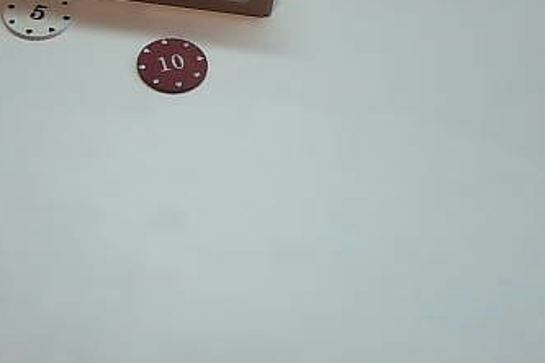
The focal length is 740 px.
Camera stays still; the red chip at [172, 62] moves. Right or left to be horizontally centred?
Options: right | left
=> right
Quick check: is the red chip at [172, 62] too wide for fingers that open to 1.8 centimetres?
Options: No | Yes
=> Yes
